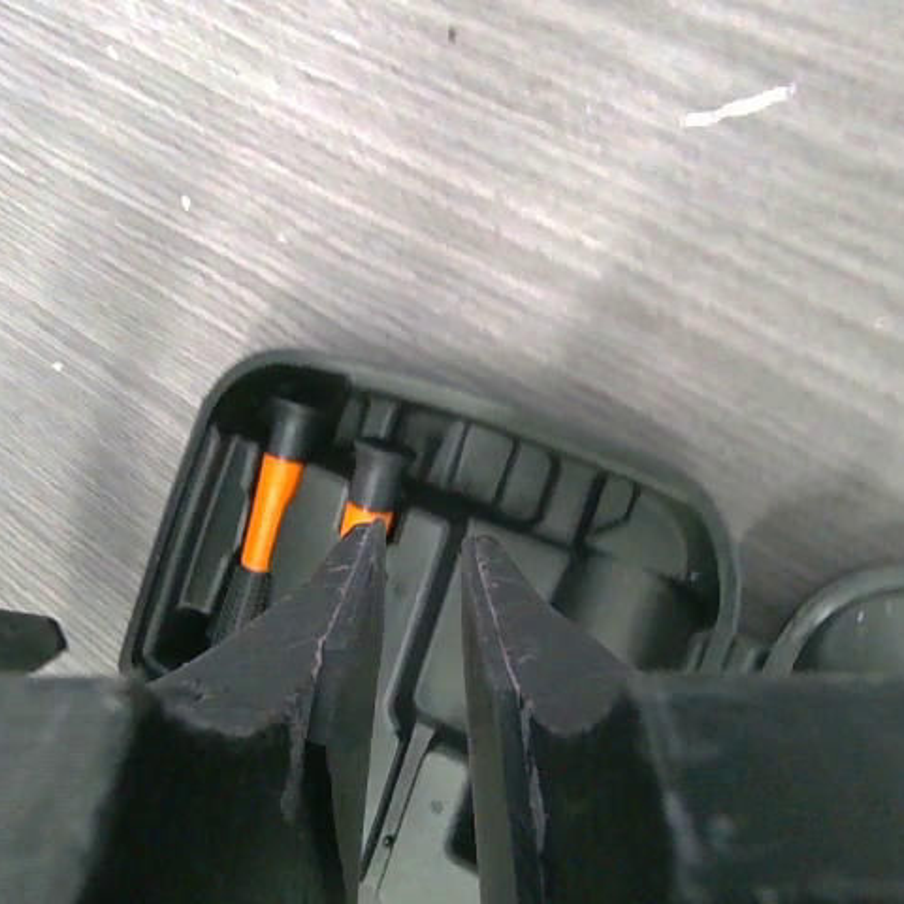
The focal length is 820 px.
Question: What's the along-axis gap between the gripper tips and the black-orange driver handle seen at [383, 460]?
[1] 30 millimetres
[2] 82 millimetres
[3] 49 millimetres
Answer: [3] 49 millimetres

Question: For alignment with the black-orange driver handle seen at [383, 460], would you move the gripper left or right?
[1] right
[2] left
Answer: [2] left

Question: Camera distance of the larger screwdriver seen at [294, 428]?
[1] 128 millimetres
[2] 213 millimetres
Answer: [2] 213 millimetres

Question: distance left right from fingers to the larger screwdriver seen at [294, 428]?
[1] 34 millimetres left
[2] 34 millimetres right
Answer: [1] 34 millimetres left

